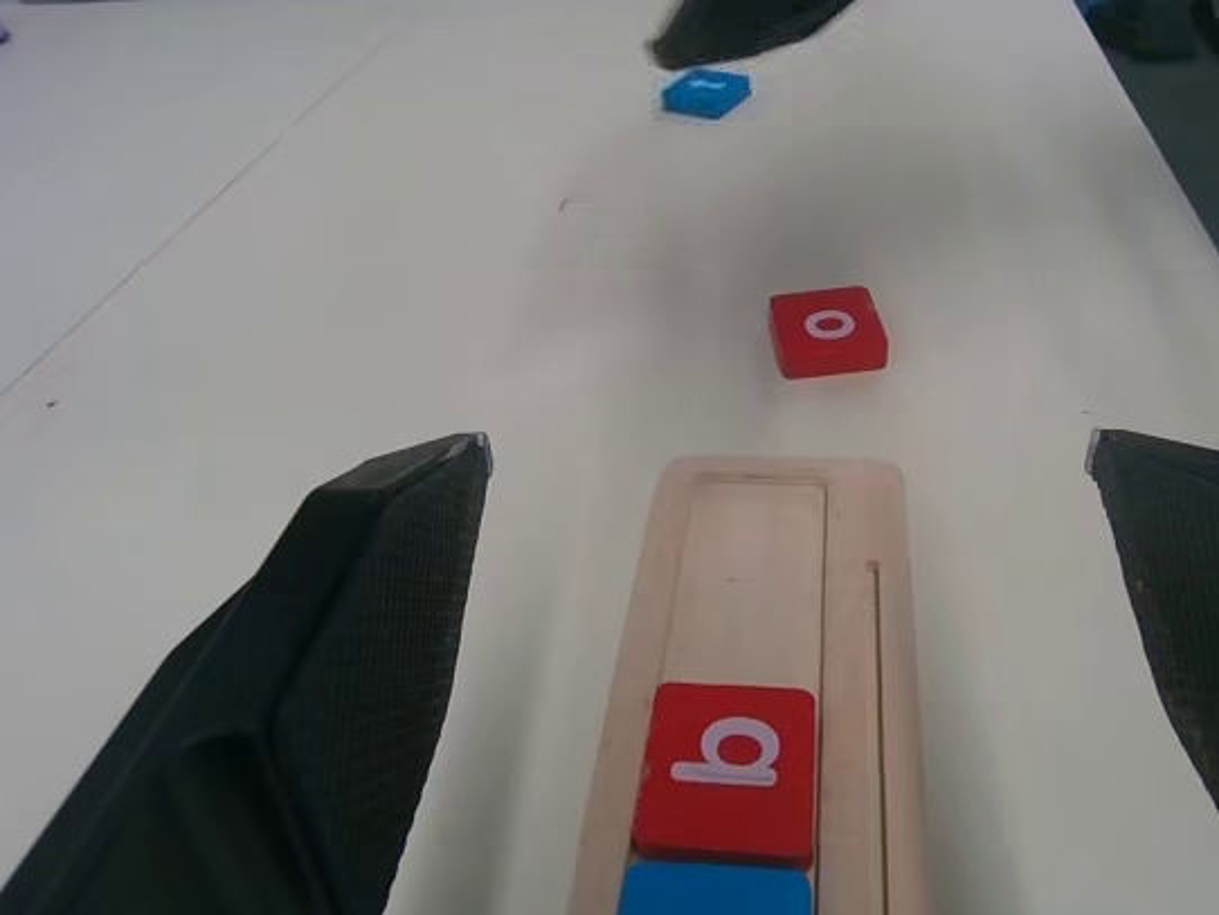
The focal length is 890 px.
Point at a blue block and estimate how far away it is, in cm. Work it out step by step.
Pixel: (709, 91)
Opposite edges: (665, 87), (747, 98)
Size in the image = sqrt((747 - 665)^2 + (98 - 87)^2) = 83 px
True size: about 3.9 cm
Depth = focal length * true size / size in the image = 890 * 3.9 / 83 = 41.8 cm
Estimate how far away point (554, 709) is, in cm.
18.1
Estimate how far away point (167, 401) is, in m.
0.271
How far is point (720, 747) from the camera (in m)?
0.161
